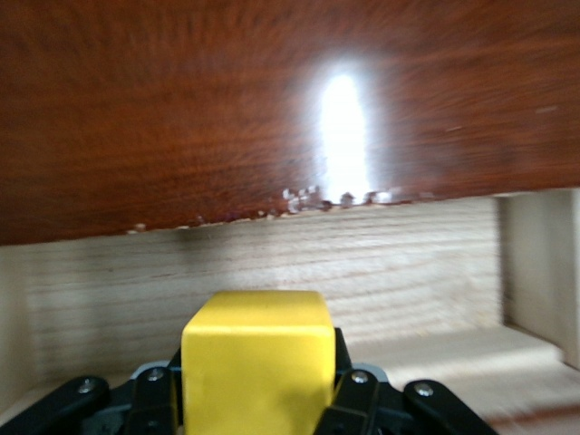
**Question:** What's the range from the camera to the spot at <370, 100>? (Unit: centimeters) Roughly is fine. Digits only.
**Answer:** 13

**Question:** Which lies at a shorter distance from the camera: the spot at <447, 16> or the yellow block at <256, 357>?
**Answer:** yellow block at <256, 357>

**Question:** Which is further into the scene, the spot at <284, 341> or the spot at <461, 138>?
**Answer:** spot at <461, 138>

